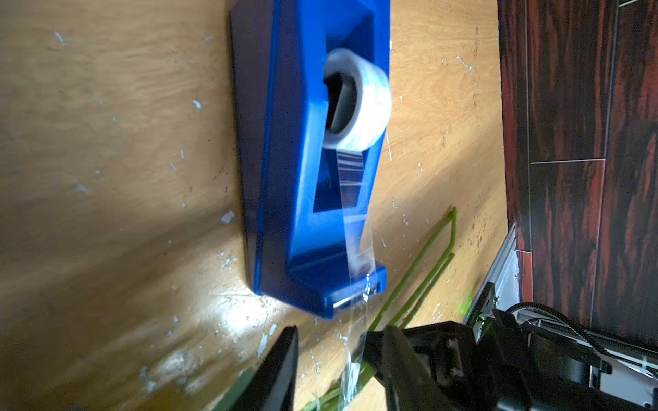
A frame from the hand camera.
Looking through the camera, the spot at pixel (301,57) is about 86 millimetres away.
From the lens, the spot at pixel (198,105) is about 116 millimetres away.
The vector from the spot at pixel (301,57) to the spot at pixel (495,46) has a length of 517 millimetres.
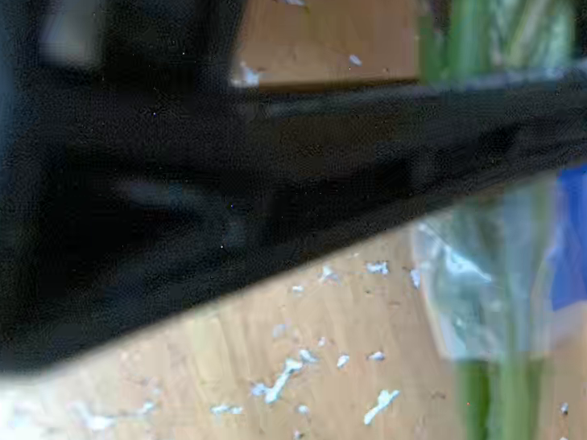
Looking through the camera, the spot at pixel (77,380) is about 151 millimetres away.
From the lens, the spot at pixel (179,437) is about 154 millimetres away.
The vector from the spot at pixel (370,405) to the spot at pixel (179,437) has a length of 49 millimetres.
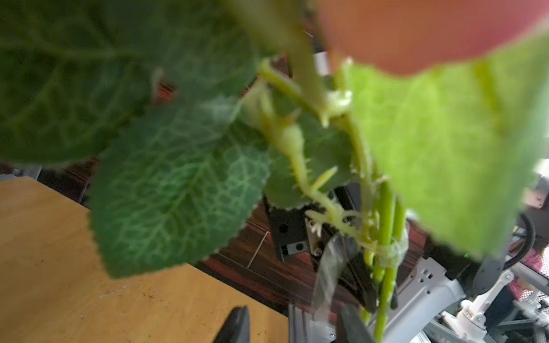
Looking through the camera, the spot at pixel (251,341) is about 585 millimetres away.
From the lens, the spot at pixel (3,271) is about 450 millimetres away.
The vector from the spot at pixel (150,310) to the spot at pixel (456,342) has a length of 1056 millimetres.
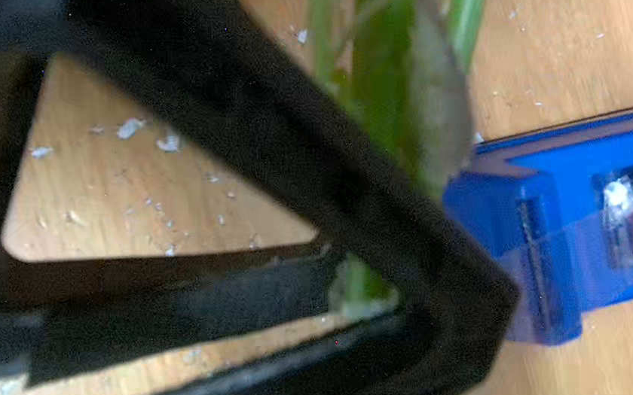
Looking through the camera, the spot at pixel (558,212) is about 149 millimetres away.
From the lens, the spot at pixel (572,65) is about 224 millimetres away.
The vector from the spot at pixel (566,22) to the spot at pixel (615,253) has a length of 118 millimetres.
